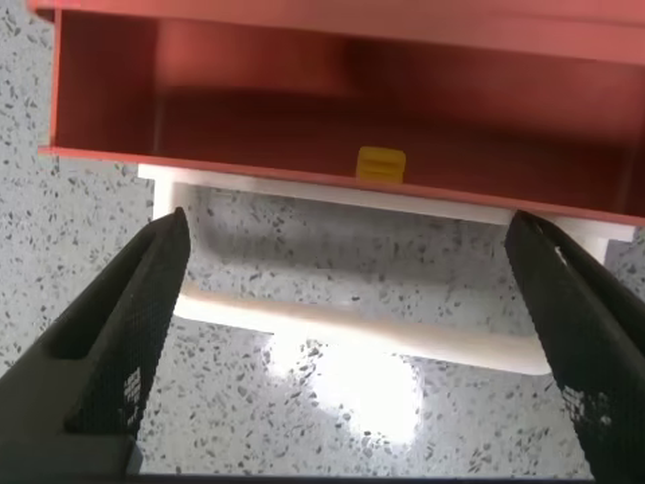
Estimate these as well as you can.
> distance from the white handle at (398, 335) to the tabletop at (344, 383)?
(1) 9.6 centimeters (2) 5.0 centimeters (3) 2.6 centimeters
2
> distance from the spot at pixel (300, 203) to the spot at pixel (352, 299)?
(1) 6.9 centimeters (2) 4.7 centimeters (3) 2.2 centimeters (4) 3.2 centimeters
2
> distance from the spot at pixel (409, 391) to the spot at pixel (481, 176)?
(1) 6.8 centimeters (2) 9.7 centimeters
2
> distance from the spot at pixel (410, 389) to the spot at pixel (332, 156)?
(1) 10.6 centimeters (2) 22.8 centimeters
1
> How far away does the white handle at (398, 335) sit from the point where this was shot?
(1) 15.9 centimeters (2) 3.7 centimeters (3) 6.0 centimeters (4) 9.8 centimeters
1
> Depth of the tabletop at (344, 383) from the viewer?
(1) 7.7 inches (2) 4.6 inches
1
